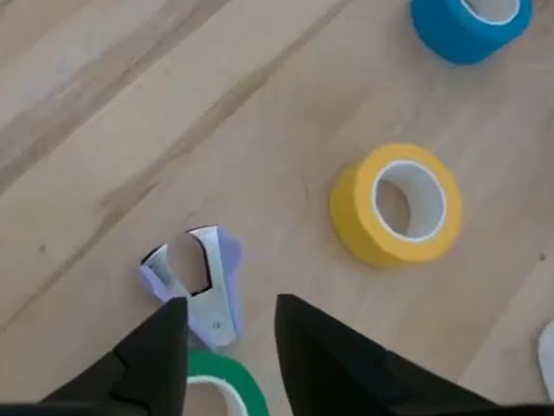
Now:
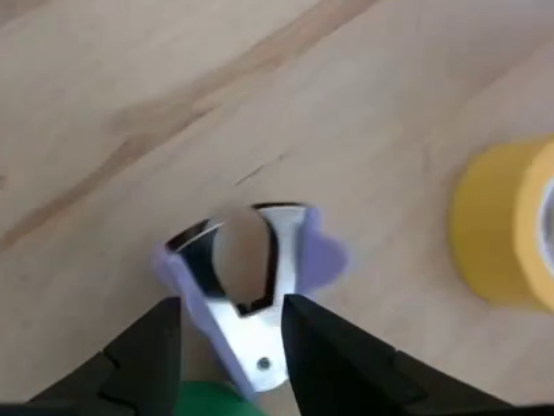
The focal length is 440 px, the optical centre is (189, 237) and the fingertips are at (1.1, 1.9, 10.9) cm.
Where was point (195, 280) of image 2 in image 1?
[159, 279]
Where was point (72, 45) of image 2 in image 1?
[72, 166]
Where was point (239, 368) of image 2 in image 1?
[201, 329]
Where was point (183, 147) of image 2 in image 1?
[144, 208]
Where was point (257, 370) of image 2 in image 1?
[213, 329]
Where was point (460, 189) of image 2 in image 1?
[331, 195]
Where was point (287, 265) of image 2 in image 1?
[214, 261]
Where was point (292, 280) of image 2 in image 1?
[221, 270]
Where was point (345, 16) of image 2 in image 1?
[228, 112]
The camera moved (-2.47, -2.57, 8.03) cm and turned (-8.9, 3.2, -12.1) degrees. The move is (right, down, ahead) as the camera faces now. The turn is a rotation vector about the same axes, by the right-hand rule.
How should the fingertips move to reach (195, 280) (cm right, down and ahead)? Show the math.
In image 1: (159, 279)
Lens distortion: small
Corrected for the turn = (159, 279) rotated by (8.9, -3.2, 12.1) degrees = (133, 201)
Shift in y = 201 − 280 = -79 px
Pixels from centre = 201 − 237 = -36 px
Depth = (focal length × move down − pixels from centre × move ahead) / shift = (440 × (-2.57) − (-36) × 8.03) / (-79) = (-1130.8 − (-289.08)) / (-79) = -841.72 / (-79) = 10.7 cm
Right of the camera = (x − centre x) × depth / focal length = (195 − 189) × 10.7 / 440 = 0.1 cm
Down from the camera = (y − centre y) × depth / focal length = (280 − 237) × 10.7 / 440 = 1.0 cm
From the fingertips = (right, down, depth) − fingertips = (0.1, 1.0, 10.7) − (1.1, 1.9, 10.9) = (-1.0, -0.9, -0.2) cm
Between the fingers? yes
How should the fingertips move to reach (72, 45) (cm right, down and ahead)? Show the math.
In image 1: (72, 166)
Lens distortion: small, but the parallax is too slight for a reliable depth
Estimated depth ≈ 11.6 cm
Right of the camera = (x − centre x) × depth / focal length = (72 − 189) × 11.6 / 440 = -3.1 cm
Down from the camera = (y − centre y) × depth / focal length = (45 − 237) × 11.6 / 440 = -5.1 cm
From the fingertips = (right, down, depth) − fingertips = (-3.1, -5.1, 11.6) − (1.1, 1.9, 10.9) = (-4.2, -7.0, 0.7) cm
Between the fingers? no
